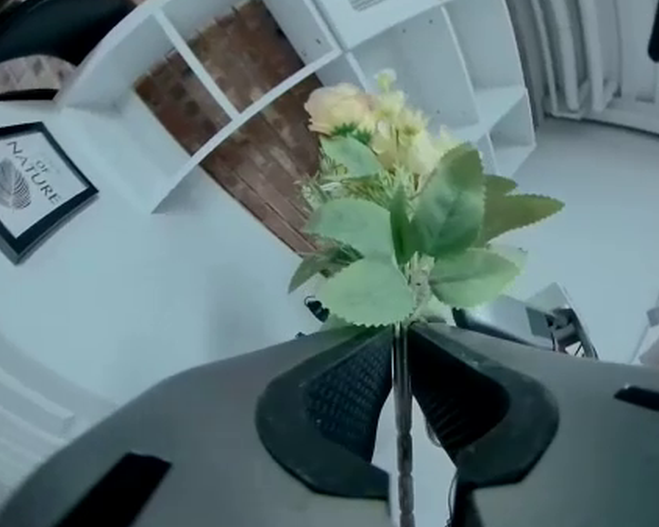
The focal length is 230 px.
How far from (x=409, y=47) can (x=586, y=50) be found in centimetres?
107.1

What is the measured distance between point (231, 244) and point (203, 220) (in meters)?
0.097

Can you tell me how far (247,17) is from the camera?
0.451 metres

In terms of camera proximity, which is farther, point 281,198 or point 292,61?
point 281,198

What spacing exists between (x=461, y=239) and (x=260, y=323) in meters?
0.490

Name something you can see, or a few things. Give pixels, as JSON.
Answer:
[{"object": "thin stem", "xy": [403, 438]}]

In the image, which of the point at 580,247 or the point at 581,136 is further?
the point at 581,136

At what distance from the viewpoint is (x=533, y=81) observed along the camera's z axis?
840 mm

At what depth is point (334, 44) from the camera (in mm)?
340

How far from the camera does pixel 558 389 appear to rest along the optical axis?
4.2 centimetres

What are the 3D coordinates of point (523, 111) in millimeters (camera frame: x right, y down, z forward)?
(735, -576, 581)

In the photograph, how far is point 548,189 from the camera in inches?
33.69

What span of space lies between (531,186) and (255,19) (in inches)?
57.50

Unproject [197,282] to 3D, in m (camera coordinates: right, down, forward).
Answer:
(-0.243, 0.042, 0.438)

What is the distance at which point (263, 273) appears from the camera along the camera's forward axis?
709 millimetres

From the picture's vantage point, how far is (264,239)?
82.7 cm

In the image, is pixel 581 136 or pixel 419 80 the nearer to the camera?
pixel 419 80

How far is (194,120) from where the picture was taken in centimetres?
58.1
